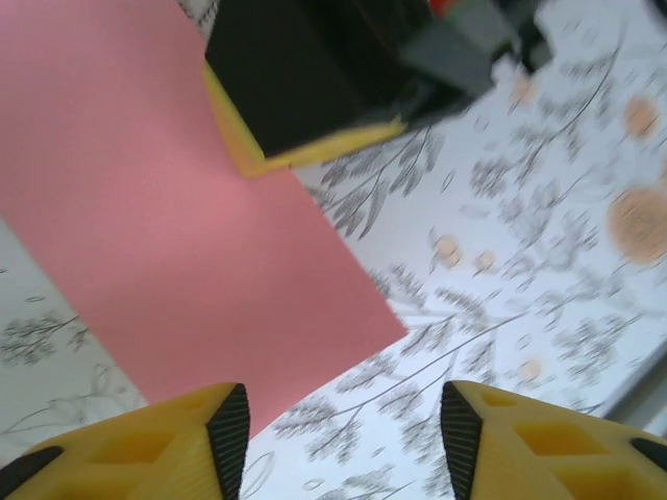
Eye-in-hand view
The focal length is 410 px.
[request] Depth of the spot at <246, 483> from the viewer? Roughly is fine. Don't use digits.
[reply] One hundred sixty millimetres.
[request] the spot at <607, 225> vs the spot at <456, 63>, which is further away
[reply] The spot at <607, 225>.
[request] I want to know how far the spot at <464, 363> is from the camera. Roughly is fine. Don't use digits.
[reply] One hundred eighty millimetres.
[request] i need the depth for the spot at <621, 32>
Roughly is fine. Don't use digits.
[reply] Two hundred nine millimetres.
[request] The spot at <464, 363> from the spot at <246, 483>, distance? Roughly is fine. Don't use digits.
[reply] One hundred four millimetres.
